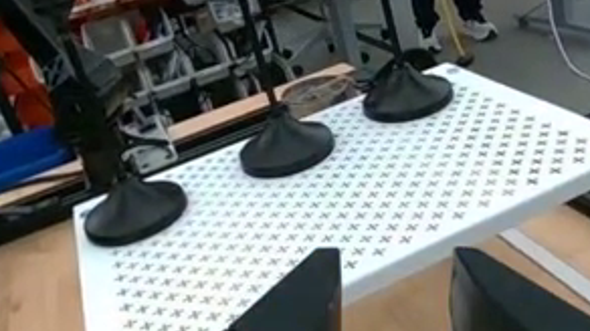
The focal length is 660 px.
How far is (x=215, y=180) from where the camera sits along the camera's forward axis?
46.7 cm

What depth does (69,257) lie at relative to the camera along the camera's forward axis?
28.20 inches

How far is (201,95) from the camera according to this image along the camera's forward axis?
8.003 ft

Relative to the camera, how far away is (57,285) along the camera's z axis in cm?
67.1

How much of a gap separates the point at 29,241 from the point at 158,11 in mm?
1705

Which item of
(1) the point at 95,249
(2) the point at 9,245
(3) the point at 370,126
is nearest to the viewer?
(1) the point at 95,249

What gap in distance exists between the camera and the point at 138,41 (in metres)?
2.368

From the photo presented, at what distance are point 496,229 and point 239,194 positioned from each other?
6.77 inches

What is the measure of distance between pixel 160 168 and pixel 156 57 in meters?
1.654

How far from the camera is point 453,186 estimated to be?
37.6cm

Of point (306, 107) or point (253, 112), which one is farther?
point (253, 112)

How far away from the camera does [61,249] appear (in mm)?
736

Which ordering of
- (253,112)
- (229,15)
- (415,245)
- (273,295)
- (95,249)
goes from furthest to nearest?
(229,15) > (253,112) > (95,249) > (415,245) > (273,295)

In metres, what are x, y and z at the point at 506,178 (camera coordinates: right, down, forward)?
(0.120, 0.007, 0.370)

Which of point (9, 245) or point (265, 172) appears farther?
point (9, 245)

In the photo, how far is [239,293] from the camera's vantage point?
341mm

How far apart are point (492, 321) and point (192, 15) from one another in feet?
7.916

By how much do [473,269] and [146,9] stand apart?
2384 millimetres

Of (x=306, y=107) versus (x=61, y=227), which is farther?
(x=61, y=227)

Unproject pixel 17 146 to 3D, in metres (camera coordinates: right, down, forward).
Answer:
(-1.031, -0.072, 2.515)

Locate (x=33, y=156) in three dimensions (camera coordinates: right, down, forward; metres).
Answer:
(-0.972, -0.034, 2.516)

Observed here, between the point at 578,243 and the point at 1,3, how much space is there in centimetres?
61.3

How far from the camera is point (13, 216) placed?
782 millimetres
